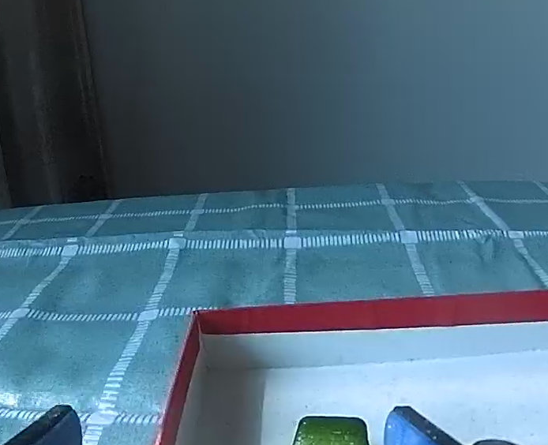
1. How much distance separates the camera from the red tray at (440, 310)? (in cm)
Somewhere near 29.6 centimeters.
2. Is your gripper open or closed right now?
Open
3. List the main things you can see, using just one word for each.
Box, block, cloth, wall, gripper
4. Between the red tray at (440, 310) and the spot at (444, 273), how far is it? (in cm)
It comes to 11.2 centimeters.
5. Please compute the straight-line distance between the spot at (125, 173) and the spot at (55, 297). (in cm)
It comes to 95.9 centimeters.
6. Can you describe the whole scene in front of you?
A shallow box with a red rim and a white inside sits on a teal cloth with a white checked pattern. A green block-like object is in the box near the bottom of the view, between the tips of my gripper. Behind the cloth is a plain grey-blue wall, with something dark at the left.
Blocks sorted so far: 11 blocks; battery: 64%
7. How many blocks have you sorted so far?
11 blocks
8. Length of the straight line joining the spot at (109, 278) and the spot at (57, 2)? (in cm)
Estimated: 97.8 centimeters.
